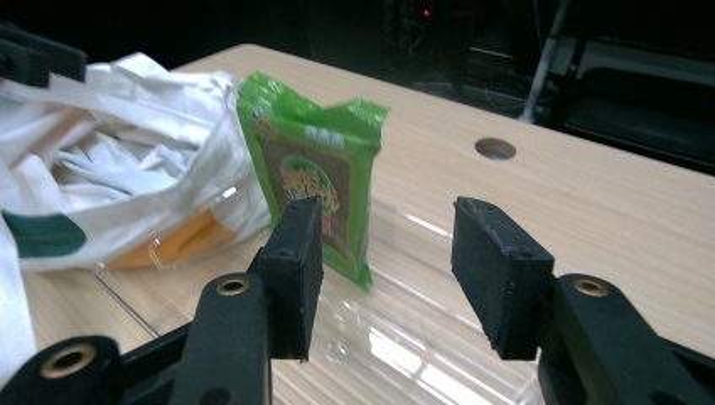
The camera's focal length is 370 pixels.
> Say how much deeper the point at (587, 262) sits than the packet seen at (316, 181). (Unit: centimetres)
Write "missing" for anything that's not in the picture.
6.4 cm.
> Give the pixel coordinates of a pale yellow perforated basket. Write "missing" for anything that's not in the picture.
missing
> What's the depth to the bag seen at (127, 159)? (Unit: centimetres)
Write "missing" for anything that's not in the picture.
40.4 cm.
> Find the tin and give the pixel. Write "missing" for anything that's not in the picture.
missing
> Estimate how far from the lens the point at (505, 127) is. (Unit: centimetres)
48.5 cm.
